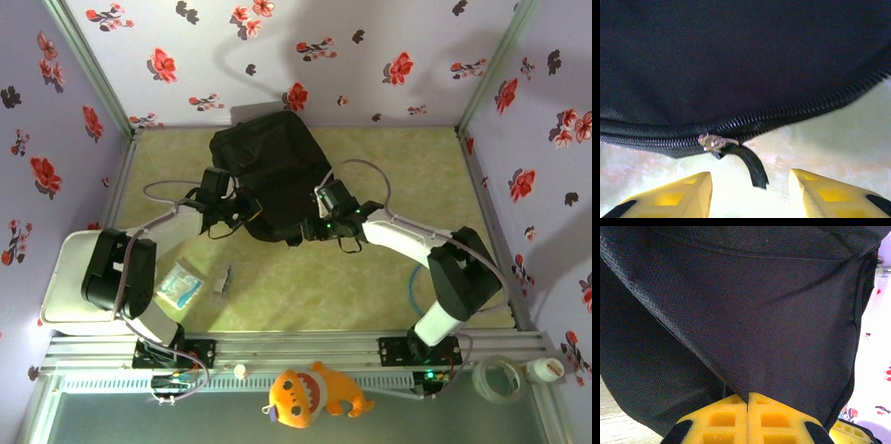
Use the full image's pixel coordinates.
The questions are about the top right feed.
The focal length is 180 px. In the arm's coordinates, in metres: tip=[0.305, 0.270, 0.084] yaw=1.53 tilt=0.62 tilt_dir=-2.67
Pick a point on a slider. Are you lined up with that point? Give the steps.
Slider: at (711, 142)
Where the gripper would land if lowered vertically: (775, 156)
Gap right in the image: about -0.011 m
Gap up in the image: about 0.021 m
Image right, in the arm's axes = (cos(yaw), sin(yaw)) = (cos(1.53), sin(1.53)) = (0.041, 0.999)
Image up, in the arm's axes = (-sin(yaw), cos(yaw)) = (-0.999, 0.041)
Move = gap right * image right + gap up * image up = -0.011 * (0.041, 0.999) + 0.021 * (-0.999, 0.041) = (-0.021, -0.010) m
Target = tip + move = (0.305, 0.270) + (-0.021, -0.010) = (0.284, 0.260) m
Length of the move = sqrt((-0.021)^2 + (-0.010)^2) = 0.023 m
Lined up (within 0.02 m)? 0.023 >= 0.02, so no
